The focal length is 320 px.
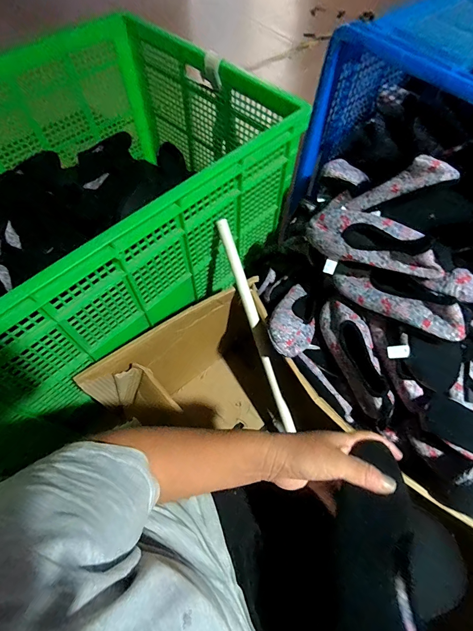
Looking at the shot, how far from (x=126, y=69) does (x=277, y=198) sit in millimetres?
641

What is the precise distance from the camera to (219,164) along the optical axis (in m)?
0.584

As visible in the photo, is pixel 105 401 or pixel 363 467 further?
pixel 105 401

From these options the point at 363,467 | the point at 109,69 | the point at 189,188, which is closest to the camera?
the point at 363,467

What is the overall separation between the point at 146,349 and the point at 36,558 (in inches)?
21.50

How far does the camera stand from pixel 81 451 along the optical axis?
1.078 ft

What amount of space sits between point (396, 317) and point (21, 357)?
655 mm

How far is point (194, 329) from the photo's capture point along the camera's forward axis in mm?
766

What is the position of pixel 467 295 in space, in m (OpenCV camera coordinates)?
(0.387, -0.033, 0.544)

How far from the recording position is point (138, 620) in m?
0.219

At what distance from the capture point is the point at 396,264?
0.572m

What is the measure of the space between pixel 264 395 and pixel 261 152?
0.621 meters

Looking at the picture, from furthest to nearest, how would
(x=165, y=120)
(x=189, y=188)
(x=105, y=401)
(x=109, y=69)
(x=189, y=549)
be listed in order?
(x=165, y=120) → (x=109, y=69) → (x=105, y=401) → (x=189, y=188) → (x=189, y=549)

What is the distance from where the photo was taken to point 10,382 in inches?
21.71

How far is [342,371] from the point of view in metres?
0.650

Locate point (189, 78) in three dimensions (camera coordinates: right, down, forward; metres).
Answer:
(-0.125, -0.633, 0.866)

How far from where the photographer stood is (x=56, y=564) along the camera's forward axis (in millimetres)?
185

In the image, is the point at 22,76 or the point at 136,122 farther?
the point at 136,122

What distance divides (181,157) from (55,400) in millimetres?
796

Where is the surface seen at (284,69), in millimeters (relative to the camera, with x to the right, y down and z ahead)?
(332, -1716, 2265)

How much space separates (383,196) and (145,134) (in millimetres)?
893

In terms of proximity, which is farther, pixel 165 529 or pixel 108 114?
pixel 108 114

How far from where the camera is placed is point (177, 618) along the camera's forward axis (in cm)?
24.7
